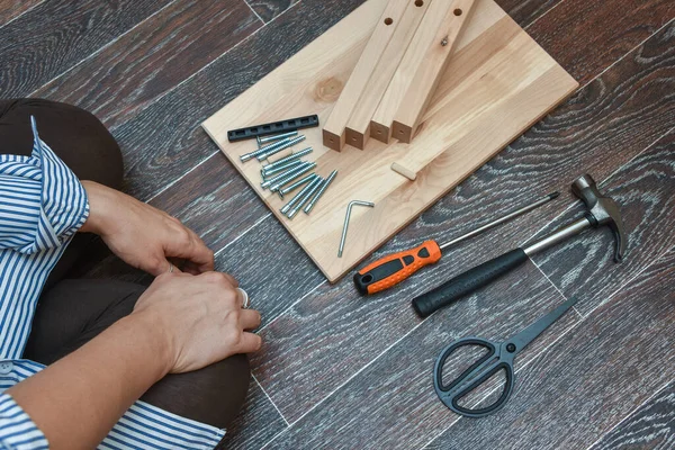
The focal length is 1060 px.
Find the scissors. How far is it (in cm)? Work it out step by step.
Location: (488, 365)
Opposite edges: (441, 401), (575, 298)
Apparent size = √((575 - 441)² + (401 - 298)²) = 169 px
Actual size ≈ 20.8 cm
Depth = focal length · actual size / apparent size = 1060 · 20.8 / 169 = 130.5 cm
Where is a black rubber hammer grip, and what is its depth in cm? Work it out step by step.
Location: (468, 282)
Opposite edges: (415, 309), (524, 252)
Apparent size = √((524 - 415)² + (309 - 252)²) = 123 px
Actual size ≈ 15.4 cm
Depth = focal length · actual size / apparent size = 1060 · 15.4 / 123 = 132.7 cm
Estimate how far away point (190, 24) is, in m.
1.487
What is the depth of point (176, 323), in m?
1.142
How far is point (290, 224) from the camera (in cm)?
135.6
